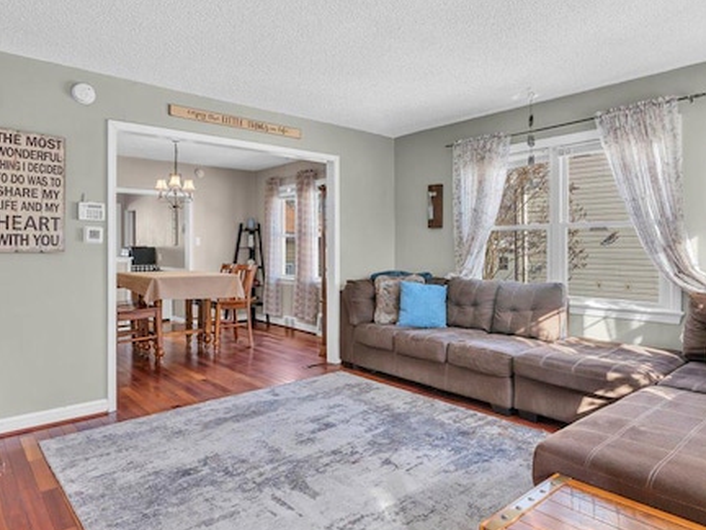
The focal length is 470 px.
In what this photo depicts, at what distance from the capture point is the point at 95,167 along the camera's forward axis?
361cm

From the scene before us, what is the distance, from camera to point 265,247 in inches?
304

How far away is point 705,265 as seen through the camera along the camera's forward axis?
10.3 feet

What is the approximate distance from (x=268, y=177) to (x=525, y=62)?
5.15 meters

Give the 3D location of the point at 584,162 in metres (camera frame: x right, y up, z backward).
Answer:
(1.97, 0.87, -3.86)

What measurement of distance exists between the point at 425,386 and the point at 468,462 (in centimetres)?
149

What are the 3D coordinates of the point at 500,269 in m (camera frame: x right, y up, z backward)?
(1.46, -0.03, -4.54)

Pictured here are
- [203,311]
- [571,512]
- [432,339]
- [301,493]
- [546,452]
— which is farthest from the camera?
[203,311]

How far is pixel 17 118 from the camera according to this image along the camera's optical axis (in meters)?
3.31

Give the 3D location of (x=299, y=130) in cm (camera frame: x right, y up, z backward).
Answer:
(-51, 134, -470)

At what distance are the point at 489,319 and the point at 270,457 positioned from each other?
225cm

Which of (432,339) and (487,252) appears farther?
(487,252)

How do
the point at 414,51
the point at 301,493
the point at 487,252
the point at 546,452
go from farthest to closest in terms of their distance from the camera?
the point at 487,252
the point at 414,51
the point at 301,493
the point at 546,452

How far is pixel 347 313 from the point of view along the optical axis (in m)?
4.76

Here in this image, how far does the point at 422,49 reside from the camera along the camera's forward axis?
120 inches

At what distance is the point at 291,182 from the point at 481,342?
4441 mm

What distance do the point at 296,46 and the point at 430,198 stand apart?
2463mm

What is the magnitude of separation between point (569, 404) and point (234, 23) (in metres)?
3.11

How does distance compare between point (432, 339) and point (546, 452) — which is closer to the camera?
point (546, 452)

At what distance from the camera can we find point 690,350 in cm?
294

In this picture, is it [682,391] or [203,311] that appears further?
[203,311]

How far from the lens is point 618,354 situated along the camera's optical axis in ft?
10.2
